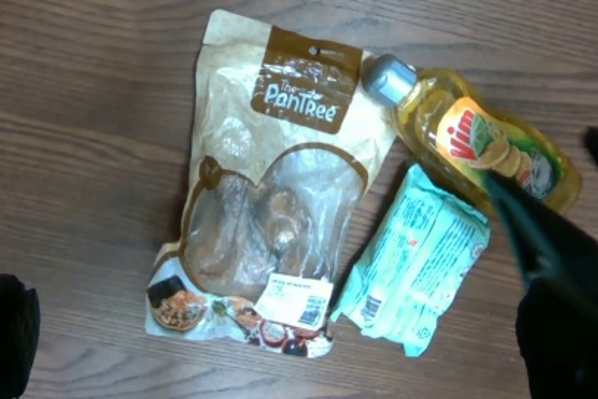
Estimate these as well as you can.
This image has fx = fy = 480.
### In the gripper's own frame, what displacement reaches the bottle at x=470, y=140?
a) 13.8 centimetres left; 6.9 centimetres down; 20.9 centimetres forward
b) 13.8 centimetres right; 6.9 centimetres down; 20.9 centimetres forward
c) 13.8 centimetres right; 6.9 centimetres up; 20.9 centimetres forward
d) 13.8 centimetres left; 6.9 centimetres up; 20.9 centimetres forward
b)

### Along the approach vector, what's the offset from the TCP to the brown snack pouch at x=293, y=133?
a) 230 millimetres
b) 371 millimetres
a)

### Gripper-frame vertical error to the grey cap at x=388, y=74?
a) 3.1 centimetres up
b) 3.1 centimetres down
b)

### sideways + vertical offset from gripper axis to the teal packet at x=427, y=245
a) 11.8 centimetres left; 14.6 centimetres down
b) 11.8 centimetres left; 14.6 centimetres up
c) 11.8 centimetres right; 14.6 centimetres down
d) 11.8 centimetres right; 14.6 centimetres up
c)

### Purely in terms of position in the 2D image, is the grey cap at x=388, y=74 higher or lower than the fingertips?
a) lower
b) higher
b)

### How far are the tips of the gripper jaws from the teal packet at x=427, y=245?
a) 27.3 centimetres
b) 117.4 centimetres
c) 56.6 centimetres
a)

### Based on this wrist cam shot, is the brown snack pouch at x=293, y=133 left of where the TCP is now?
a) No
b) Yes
a)

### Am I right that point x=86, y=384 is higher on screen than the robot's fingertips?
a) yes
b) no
b)

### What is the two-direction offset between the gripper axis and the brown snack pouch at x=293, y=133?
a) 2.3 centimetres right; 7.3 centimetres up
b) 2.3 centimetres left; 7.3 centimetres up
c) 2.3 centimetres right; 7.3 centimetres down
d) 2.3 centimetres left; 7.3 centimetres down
c)

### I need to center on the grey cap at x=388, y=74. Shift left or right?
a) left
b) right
b)

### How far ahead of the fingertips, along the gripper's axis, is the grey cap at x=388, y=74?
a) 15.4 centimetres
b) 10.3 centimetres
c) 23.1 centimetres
c)

